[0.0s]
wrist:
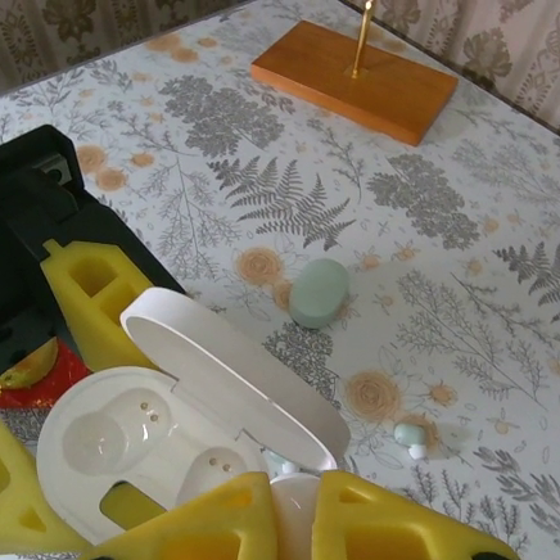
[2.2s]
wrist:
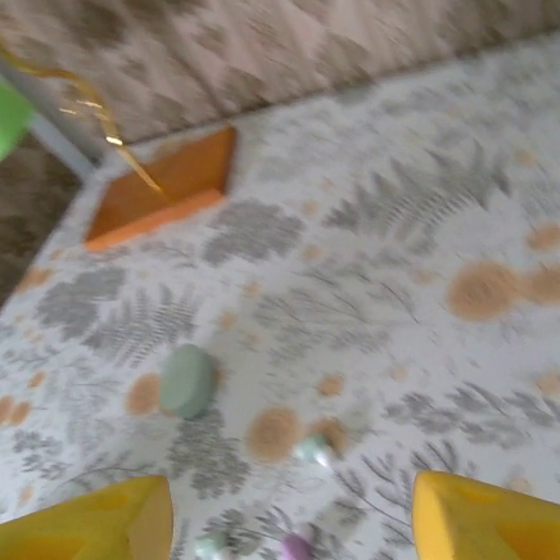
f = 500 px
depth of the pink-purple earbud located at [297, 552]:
0.284 meters
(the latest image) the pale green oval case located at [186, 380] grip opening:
0.048 meters
